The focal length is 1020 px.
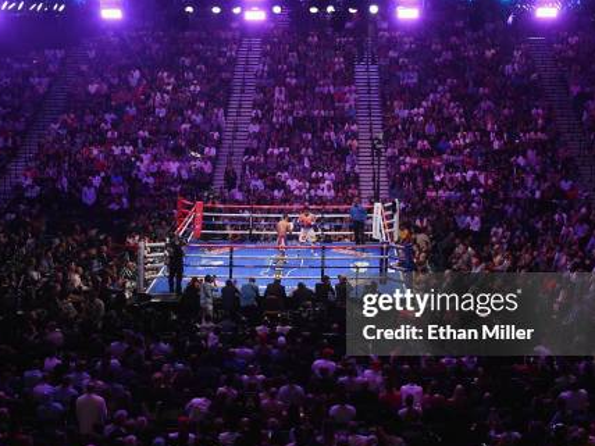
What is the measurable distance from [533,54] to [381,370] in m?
23.7

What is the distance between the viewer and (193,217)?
2352 centimetres

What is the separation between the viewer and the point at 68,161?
2822 cm

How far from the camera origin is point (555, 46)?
3403 cm

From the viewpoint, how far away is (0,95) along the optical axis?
32392 millimetres

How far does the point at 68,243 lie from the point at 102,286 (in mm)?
4342

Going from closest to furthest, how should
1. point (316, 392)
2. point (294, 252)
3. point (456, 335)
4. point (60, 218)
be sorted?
point (316, 392) → point (456, 335) → point (294, 252) → point (60, 218)

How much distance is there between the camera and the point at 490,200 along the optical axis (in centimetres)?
2641

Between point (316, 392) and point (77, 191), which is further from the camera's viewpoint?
point (77, 191)

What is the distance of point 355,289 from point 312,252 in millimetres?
4546

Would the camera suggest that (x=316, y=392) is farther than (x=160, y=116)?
No

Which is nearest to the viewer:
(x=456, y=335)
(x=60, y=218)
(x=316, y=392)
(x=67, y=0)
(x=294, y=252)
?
(x=316, y=392)

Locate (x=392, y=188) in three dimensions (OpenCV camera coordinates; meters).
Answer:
(2.59, -0.95, 27.97)

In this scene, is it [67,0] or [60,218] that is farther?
[67,0]

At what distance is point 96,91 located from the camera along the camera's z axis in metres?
32.6

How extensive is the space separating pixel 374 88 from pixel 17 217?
1329cm

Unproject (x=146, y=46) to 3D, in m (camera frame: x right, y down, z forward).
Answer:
(-5.18, -6.06, 35.03)

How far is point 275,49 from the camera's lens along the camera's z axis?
3453cm

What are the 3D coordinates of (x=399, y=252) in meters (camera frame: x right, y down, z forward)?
(2.03, 0.58, 20.43)

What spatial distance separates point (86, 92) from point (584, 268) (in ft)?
63.1

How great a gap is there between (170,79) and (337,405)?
23.7 metres

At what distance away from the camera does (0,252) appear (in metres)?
21.1

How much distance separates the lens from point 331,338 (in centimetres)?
1510
